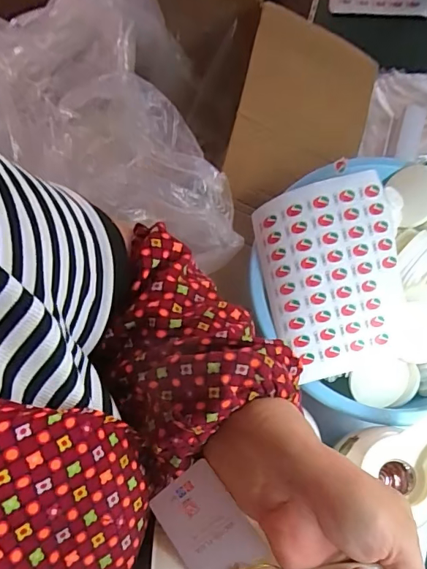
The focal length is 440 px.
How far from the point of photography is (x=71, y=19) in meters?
0.662

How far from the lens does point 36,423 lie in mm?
214

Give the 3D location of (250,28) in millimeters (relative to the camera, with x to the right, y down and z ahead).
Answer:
(68, -337, 747)

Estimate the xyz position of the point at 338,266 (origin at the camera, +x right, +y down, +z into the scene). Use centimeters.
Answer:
(15.6, -0.9, 53.2)

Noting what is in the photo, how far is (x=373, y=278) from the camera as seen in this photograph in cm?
53.0

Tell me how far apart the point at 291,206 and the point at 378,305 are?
0.158m

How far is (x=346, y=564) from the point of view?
211mm

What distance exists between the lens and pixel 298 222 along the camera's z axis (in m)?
0.546

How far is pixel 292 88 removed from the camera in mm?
778

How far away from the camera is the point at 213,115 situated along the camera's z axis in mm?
878

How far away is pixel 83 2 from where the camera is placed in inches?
25.48

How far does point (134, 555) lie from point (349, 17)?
920 millimetres

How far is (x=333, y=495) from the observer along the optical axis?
0.667 ft

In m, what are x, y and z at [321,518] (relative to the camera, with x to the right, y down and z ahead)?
(0.059, 0.127, 0.202)

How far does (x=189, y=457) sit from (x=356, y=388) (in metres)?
0.340

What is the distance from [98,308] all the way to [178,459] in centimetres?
11.0

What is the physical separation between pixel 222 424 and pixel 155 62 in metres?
0.723

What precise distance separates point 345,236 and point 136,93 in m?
0.285
